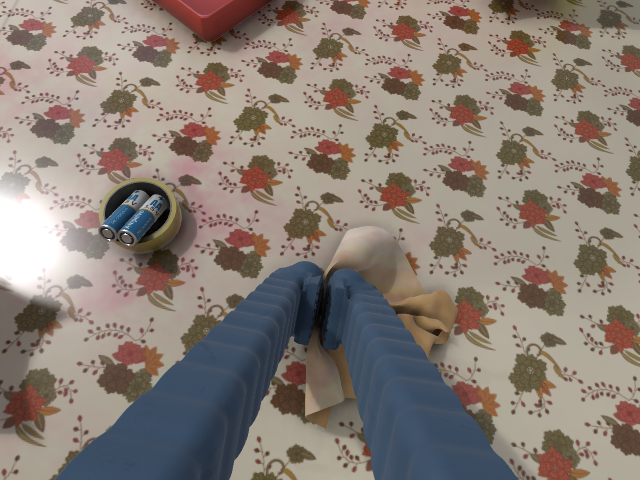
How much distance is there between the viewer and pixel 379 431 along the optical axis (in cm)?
14.3

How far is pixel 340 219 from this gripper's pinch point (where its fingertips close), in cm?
9.0

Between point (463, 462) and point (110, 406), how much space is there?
0.876ft

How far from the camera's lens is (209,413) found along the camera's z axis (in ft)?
0.345

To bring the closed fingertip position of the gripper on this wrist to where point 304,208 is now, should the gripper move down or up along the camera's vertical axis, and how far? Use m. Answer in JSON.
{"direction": "up", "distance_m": 0.067}

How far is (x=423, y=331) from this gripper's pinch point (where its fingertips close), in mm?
75

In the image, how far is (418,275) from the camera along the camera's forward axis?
353 mm

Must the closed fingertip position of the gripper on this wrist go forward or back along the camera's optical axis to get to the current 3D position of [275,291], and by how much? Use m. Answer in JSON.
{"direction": "back", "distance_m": 0.064}

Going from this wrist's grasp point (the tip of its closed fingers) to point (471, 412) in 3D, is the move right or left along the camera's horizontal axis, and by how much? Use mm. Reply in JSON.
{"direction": "right", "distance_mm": 102}

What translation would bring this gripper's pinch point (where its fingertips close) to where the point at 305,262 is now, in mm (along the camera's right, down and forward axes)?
(-11, -27, -5)

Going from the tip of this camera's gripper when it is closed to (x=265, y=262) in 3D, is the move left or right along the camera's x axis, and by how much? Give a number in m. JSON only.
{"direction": "left", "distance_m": 0.043}

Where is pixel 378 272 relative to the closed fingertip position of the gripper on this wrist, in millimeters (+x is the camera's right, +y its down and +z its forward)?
(42, -17, 43)

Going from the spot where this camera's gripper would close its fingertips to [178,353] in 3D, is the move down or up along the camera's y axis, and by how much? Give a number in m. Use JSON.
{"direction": "down", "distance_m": 0.037}

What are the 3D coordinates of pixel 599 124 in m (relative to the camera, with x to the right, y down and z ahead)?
(0.260, -0.108, 0.427)

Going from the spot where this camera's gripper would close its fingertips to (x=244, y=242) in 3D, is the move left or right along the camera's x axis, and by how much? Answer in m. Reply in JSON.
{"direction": "left", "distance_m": 0.060}

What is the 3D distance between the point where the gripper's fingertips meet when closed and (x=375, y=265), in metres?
0.060

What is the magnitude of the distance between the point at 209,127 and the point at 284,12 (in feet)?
0.516

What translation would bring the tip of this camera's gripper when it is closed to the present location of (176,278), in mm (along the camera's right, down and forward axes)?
(-108, -13, 39)

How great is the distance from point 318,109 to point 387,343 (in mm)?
281

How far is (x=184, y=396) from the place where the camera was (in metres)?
0.112
